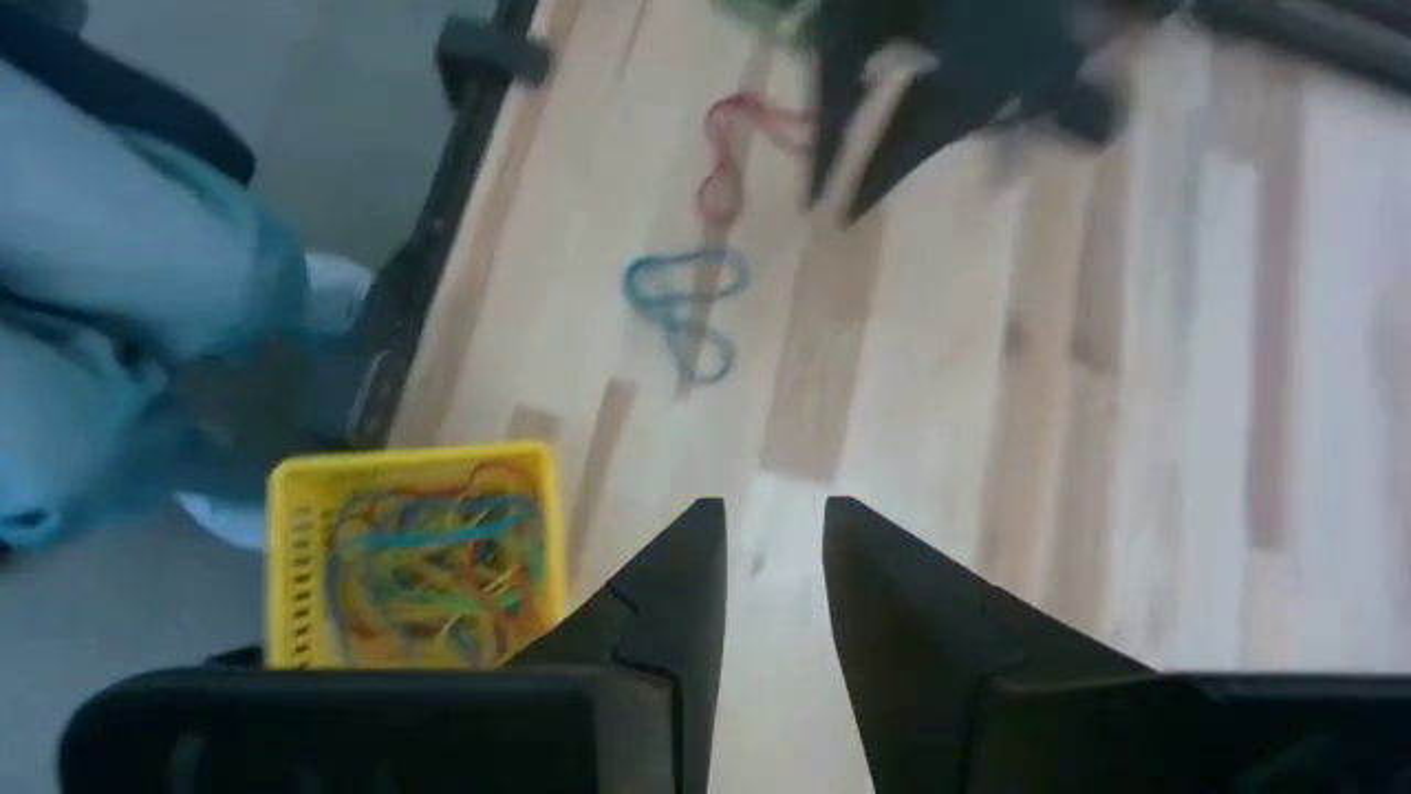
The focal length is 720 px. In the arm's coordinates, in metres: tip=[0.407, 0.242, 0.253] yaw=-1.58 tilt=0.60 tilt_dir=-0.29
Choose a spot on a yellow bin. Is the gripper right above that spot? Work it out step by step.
Yellow bin: at (413, 559)
Going straight down, the gripper lands at: (634, 549)
Gap right in the picture ≈ -0.103 m
Gap up in the picture ≈ -0.005 m
Picture right, in the arm's axes = (cos(yaw), sin(yaw)) = (cos(-1.58), sin(-1.58)) = (-0.009, -1.000)
Picture up, in the arm's axes = (-sin(yaw), cos(yaw)) = (1.000, -0.009)
Move = gap right * picture right + gap up * picture up = -0.103 * (-0.009, -1.000) + (-0.005) * (1.000, -0.009) = (-0.004, 0.103) m
Target = tip + move = (0.407, 0.242) + (-0.004, 0.103) = (0.403, 0.345) m
Distance to move = sqrt((-0.004)^2 + 0.103^2) = 0.103 m
Lined up (within 0.02 m)? 0.103 >= 0.02, so no
